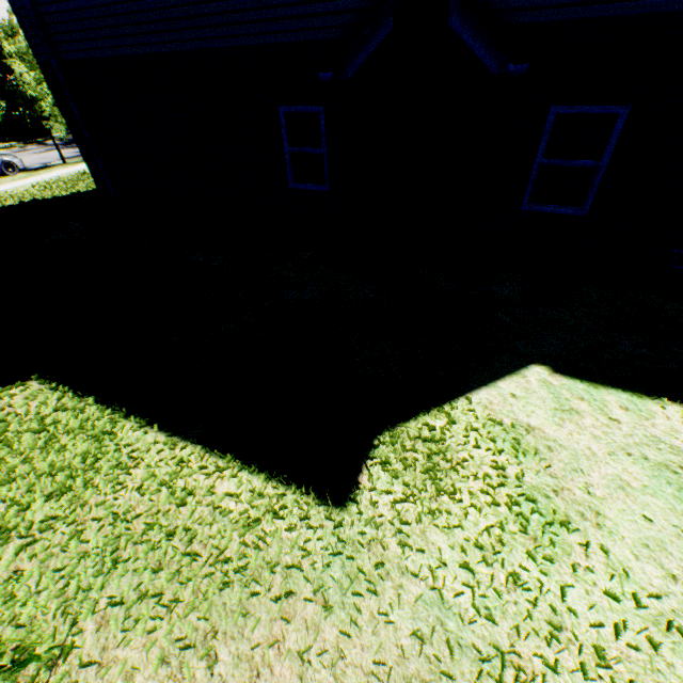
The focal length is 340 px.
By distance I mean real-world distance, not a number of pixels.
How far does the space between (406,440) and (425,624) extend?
1624 mm

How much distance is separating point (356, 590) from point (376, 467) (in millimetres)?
1148

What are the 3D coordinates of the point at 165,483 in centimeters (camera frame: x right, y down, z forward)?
(-187, 152, 363)

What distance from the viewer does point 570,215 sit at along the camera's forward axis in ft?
19.9

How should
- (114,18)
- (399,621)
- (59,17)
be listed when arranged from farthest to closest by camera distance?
(59,17), (114,18), (399,621)

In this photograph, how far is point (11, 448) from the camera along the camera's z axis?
4066 mm

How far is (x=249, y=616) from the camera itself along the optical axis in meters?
2.69

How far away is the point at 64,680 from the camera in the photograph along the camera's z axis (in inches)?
99.0

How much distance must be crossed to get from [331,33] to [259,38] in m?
1.50

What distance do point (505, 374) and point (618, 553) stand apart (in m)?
2.17

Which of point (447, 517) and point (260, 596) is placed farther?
point (447, 517)

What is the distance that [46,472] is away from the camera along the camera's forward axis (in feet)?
12.3

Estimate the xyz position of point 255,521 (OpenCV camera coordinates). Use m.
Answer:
(-0.82, 1.72, 3.26)

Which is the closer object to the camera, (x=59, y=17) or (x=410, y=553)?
(x=410, y=553)

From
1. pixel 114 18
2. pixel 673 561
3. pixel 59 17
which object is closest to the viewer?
pixel 673 561

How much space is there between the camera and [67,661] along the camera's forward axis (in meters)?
2.59

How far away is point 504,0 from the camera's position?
484 centimetres

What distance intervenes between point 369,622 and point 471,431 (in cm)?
216

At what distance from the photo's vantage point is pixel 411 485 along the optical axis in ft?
11.6

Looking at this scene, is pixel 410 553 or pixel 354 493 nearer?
pixel 410 553

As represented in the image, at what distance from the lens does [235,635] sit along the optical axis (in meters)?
2.66

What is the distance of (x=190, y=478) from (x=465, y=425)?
3136 millimetres

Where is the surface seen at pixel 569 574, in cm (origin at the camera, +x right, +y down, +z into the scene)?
(191, 196, 287)
